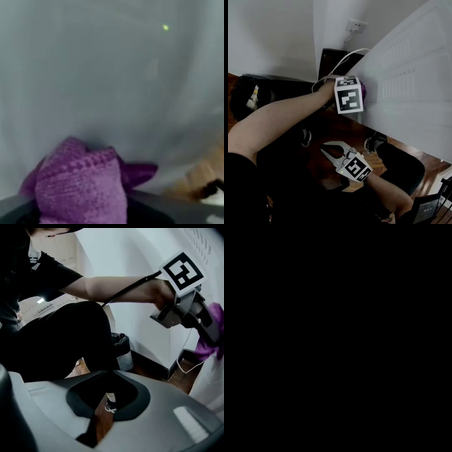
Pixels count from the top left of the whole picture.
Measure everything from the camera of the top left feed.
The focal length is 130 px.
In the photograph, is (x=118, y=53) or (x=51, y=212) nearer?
(x=51, y=212)

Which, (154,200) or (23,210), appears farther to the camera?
(154,200)

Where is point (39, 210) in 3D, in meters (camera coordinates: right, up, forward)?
(-0.048, -0.072, 0.064)

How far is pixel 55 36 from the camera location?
0.262 ft

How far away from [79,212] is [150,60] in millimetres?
118

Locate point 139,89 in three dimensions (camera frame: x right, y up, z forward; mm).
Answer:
(23, 18, 107)

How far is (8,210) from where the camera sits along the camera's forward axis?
4.5 centimetres

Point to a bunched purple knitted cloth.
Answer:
(80, 197)

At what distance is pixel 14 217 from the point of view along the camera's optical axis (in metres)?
0.045

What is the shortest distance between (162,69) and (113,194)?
3.89 inches

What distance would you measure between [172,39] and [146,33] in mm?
22

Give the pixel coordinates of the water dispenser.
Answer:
(68, 37)

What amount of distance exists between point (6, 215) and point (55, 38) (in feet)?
0.405

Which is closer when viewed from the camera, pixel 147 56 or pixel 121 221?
pixel 121 221

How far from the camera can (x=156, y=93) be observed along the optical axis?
111mm

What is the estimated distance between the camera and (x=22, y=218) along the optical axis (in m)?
0.049

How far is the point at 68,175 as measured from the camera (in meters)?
0.068

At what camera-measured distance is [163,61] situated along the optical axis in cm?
10.2

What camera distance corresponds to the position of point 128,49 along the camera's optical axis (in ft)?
0.307
